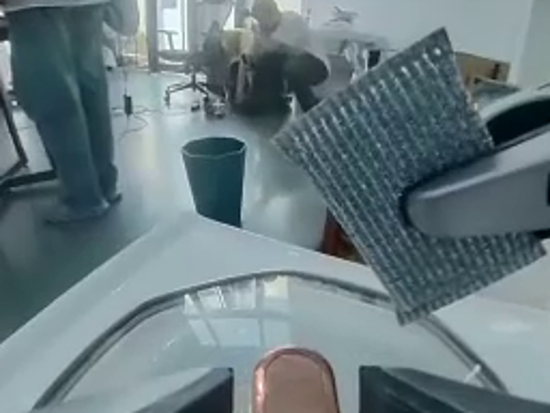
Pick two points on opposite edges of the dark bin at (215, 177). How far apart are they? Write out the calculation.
Actual size ≈ 19.4 cm
Edge pixels: (190, 181), (243, 181)
Size in the image = 243 − 190 = 53 px
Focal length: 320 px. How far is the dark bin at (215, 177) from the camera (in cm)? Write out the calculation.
Distance from the camera = focal length × actual size / size in the image = 320 × 19.4 / 53 = 117.1 cm
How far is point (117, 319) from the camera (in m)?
0.221
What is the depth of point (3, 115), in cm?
147.1
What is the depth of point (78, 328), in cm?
21.9
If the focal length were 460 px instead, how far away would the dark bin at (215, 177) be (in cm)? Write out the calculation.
Distance from the camera = focal length × actual size / size in the image = 460 × 19.4 / 53 = 168.4 cm
